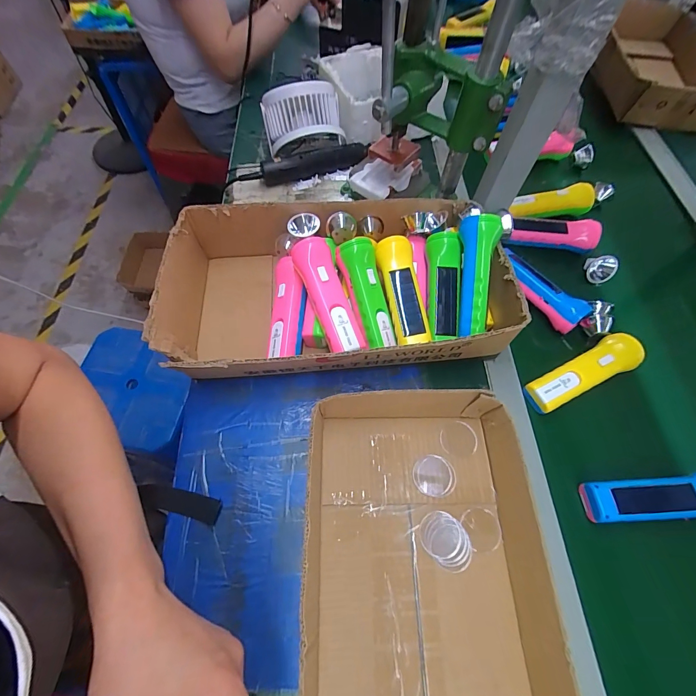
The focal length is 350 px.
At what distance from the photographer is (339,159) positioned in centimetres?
64.7

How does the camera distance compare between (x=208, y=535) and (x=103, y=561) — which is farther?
(x=208, y=535)

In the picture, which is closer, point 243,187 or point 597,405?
point 243,187

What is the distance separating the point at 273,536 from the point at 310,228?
39.0 cm

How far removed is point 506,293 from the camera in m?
0.426

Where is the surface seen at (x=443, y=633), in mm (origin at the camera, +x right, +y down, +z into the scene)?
(94, 282, 342)

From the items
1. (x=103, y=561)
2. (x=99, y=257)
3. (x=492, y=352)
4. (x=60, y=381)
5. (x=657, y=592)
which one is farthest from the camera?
(x=99, y=257)

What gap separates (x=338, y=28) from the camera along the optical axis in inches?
31.12

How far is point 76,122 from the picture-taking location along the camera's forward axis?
188.3cm

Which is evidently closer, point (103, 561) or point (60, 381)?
point (103, 561)

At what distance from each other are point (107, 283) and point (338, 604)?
5.005 ft

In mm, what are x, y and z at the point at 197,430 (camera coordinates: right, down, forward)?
(-185, 101, 427)

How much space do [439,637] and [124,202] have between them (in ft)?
6.425

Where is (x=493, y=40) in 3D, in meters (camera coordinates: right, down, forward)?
(0.161, -0.341, 0.384)

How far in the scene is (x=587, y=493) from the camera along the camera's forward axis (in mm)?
396

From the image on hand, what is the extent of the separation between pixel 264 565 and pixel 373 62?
886 millimetres

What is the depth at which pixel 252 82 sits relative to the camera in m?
0.751

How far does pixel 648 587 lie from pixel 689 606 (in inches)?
2.48

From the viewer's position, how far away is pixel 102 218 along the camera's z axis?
1597 mm

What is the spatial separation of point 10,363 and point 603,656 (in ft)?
3.701

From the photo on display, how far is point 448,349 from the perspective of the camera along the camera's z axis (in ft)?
1.353

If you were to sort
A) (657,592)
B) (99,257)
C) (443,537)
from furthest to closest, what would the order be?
(99,257), (657,592), (443,537)

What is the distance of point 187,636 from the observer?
8.86 inches
